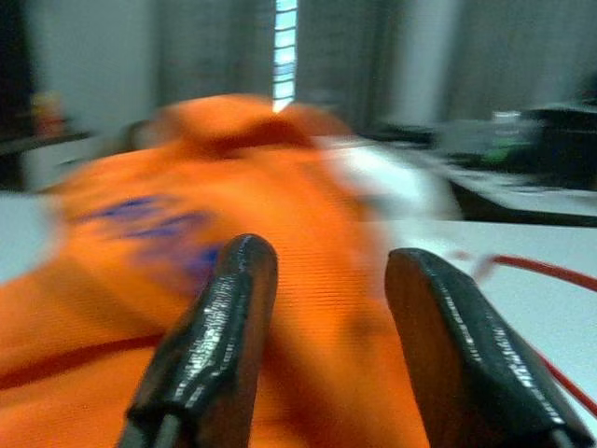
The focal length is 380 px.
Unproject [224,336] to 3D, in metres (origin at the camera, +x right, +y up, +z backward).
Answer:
(-0.012, -0.018, -0.062)

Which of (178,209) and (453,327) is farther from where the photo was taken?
(178,209)

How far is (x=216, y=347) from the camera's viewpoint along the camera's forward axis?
0.060 metres

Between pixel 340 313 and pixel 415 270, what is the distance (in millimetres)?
39

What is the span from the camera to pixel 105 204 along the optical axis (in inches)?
7.63

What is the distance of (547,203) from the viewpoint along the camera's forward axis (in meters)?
0.911

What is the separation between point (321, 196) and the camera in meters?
0.162

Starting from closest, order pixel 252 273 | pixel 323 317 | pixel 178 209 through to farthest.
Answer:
pixel 252 273 < pixel 323 317 < pixel 178 209

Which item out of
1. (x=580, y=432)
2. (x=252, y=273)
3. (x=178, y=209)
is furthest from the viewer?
(x=178, y=209)

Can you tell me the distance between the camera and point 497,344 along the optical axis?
0.203ft

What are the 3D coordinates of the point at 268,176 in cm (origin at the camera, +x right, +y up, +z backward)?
(-1.5, 2.2, -17.6)

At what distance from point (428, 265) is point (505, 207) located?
922 mm

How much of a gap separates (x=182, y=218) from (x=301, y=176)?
0.056 m

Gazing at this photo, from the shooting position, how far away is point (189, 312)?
6.7cm

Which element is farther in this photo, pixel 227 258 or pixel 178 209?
pixel 178 209

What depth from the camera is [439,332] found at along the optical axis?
70 millimetres

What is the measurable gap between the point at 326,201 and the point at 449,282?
89mm

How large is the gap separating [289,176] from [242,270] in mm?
100

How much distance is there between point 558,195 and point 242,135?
1028mm

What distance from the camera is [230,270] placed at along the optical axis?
0.254 ft

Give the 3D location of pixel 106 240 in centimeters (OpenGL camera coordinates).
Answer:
(-8.7, -0.7, -17.0)

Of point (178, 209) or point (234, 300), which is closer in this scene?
point (234, 300)

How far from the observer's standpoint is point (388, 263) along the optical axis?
10.8 cm
